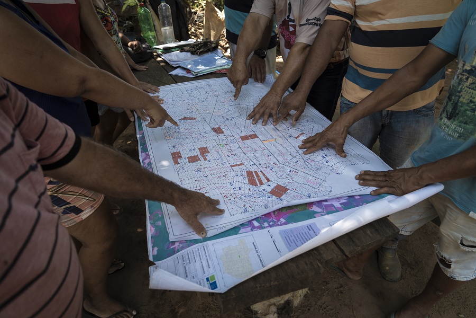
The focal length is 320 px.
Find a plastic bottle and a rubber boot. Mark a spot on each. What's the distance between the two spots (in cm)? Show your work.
Plastic bottle: at (146, 25), depth ≈ 237.0 cm
Rubber boot: at (389, 264), depth ≈ 145.8 cm
Difference across the image ≈ 198.7 cm
Depth difference = 237.0 - 145.8 = 91.2 cm
Distance = √(difference across the image² + depth difference²) = √(198.7² + 91.2²) = 218.6 cm
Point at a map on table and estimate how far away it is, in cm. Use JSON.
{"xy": [245, 157], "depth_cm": 101.6}
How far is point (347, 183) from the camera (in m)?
0.90
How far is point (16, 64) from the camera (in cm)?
72.7
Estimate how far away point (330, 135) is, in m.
1.03
